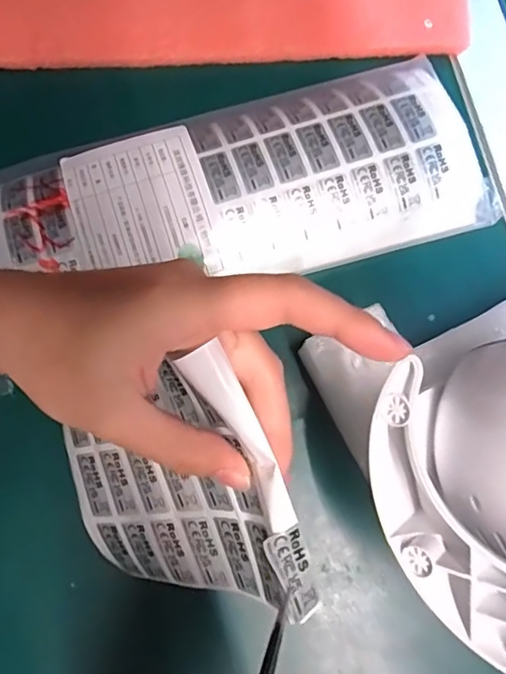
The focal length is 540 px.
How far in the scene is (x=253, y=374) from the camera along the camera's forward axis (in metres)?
0.197

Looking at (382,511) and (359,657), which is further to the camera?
(359,657)

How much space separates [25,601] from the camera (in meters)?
0.296

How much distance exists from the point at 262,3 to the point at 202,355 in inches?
10.98

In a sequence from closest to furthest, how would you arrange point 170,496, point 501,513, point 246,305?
1. point 246,305
2. point 501,513
3. point 170,496

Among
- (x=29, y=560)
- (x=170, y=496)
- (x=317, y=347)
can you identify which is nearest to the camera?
(x=170, y=496)

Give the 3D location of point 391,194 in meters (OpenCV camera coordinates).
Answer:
(0.075, -0.079, 0.303)

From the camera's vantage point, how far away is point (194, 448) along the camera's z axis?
0.196m

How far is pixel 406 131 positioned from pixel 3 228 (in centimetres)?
23.1

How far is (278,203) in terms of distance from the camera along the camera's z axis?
0.971ft

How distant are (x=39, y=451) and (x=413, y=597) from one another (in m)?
0.212

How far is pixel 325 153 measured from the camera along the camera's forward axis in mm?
302

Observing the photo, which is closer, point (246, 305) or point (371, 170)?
point (246, 305)

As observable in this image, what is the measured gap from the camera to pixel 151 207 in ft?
0.955

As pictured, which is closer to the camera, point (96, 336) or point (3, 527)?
point (96, 336)

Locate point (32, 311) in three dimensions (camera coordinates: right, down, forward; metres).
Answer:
(-0.080, -0.009, 0.190)

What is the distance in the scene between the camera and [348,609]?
290 mm

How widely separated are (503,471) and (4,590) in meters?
0.257

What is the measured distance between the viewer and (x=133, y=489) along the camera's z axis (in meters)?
0.250

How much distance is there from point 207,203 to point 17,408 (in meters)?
0.156

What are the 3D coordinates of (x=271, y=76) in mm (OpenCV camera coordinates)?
(11, -170, 346)

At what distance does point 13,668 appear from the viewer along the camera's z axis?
28.9 centimetres

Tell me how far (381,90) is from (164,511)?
0.856ft
